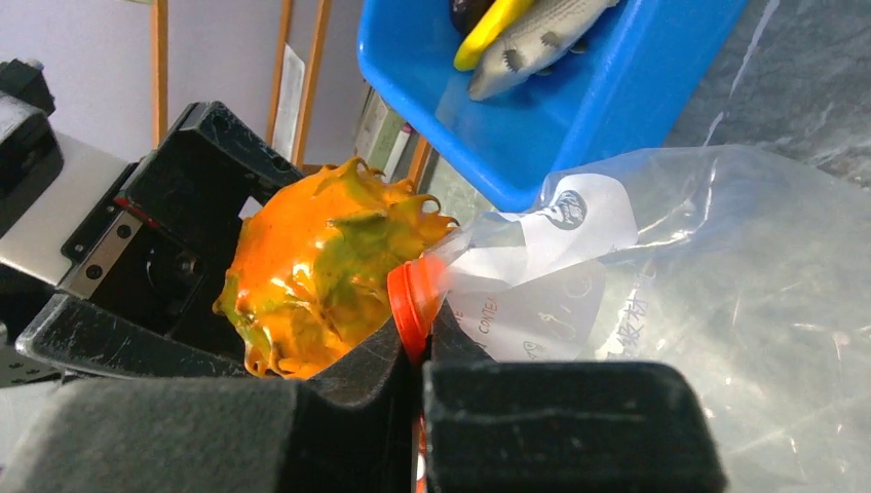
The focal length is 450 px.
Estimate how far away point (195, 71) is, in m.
0.561
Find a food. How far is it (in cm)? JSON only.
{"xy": [343, 225], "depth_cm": 15.0}
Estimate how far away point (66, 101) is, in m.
0.536
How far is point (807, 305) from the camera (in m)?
0.255
